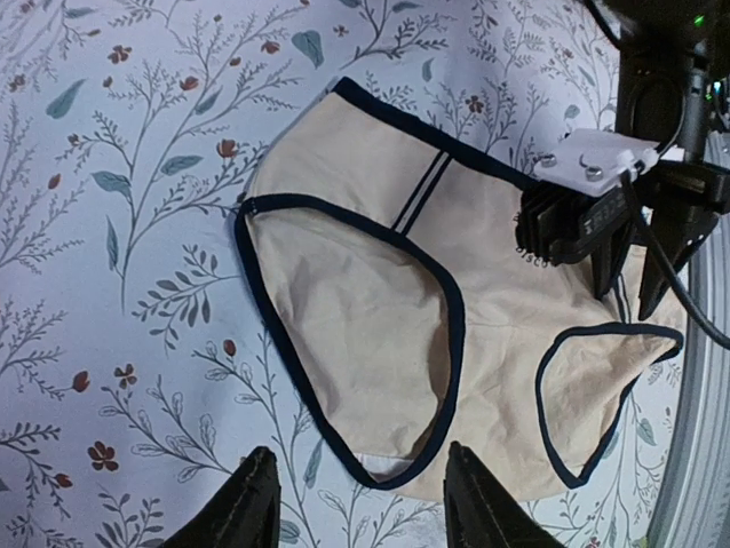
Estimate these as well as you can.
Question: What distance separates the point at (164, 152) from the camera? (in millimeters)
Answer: 185 millimetres.

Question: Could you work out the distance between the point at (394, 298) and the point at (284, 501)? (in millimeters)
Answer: 118 millimetres.

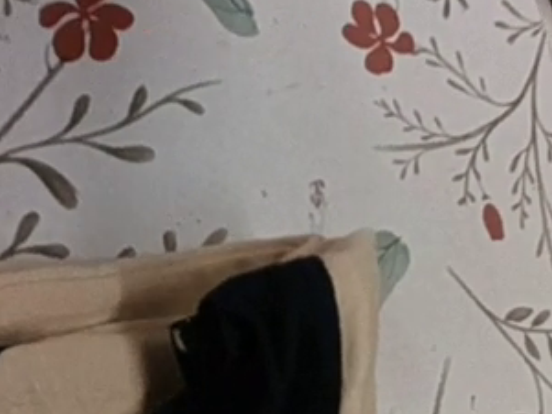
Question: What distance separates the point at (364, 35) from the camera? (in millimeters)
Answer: 134 millimetres.

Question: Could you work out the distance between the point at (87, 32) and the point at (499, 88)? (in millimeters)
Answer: 96 millimetres.

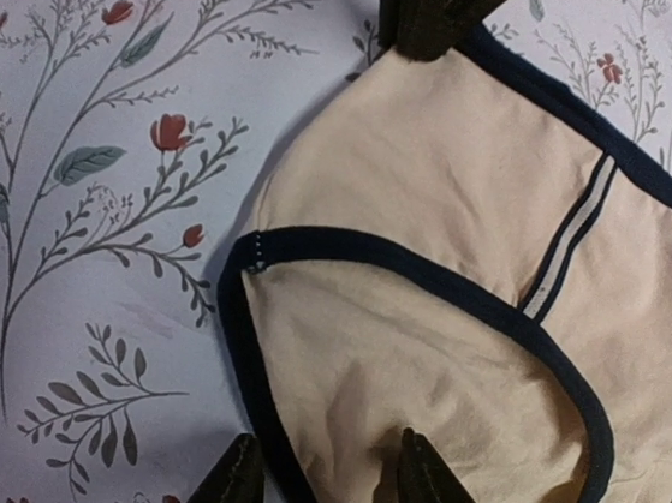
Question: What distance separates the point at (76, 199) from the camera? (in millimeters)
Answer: 99 millimetres.

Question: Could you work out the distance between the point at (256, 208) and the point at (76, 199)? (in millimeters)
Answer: 53 millimetres.

